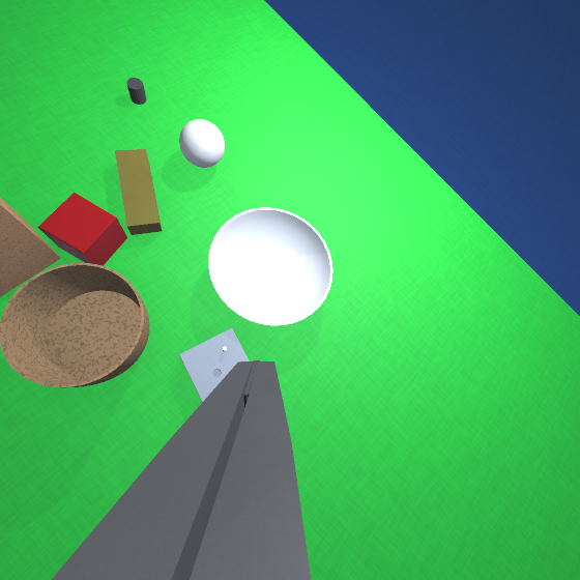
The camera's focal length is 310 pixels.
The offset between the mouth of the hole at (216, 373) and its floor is 1.0 centimetres.
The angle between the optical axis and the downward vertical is 22 degrees.
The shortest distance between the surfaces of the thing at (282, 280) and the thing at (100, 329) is 7.1 centimetres.
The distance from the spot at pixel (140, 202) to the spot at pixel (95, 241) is 7.7 centimetres.
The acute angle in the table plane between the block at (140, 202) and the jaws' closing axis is 75 degrees.
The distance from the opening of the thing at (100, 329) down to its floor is 6.2 centimetres.
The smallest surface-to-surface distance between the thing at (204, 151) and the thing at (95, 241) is 12.2 centimetres.
